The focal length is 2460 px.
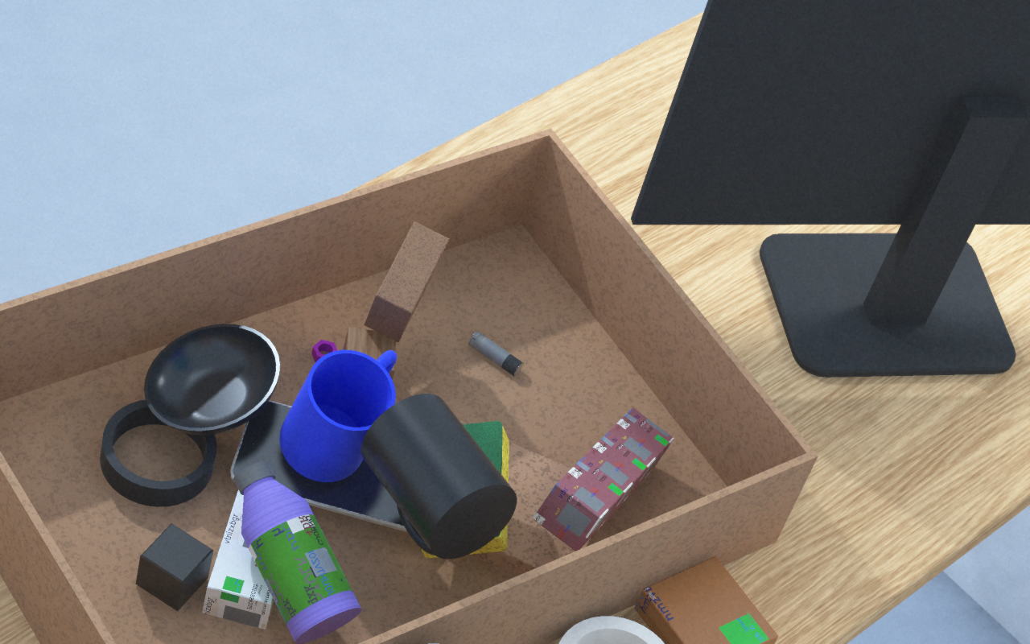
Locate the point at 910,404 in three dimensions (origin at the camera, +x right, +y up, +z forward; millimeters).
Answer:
(357, -75, 2227)

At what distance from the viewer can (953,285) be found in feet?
7.63

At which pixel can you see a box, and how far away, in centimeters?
[603, 479], 197.5 centimeters

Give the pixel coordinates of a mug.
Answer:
(438, 477)

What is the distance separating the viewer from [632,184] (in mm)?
2339

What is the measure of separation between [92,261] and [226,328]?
103.5 centimetres

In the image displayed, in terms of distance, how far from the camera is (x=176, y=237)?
3.08 meters

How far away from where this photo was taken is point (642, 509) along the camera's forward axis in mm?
2080

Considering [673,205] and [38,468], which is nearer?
[38,468]

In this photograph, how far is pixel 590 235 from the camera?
2.18m

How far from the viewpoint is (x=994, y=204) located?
220.9cm

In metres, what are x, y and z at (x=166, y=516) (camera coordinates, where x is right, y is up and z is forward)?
(-0.279, -0.156, 1.974)

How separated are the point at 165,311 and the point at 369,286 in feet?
0.69

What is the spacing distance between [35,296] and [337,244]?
0.29 m

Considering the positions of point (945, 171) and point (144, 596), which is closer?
point (144, 596)

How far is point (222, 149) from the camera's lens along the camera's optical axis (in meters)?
3.20

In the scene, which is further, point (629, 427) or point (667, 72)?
point (667, 72)

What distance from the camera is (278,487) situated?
190.4 centimetres

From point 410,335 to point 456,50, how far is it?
4.332ft
